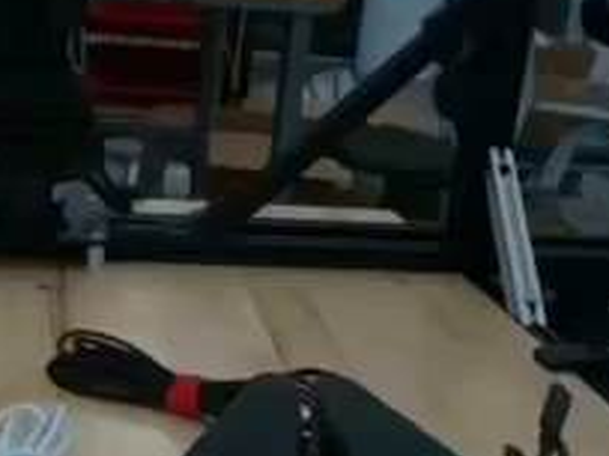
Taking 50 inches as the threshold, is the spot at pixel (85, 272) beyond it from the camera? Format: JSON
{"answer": false}
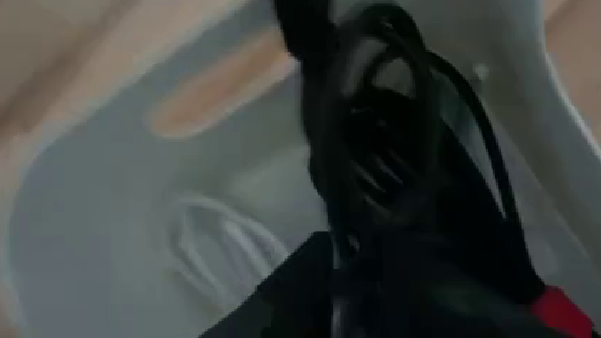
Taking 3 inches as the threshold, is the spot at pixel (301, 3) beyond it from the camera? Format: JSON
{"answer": true}
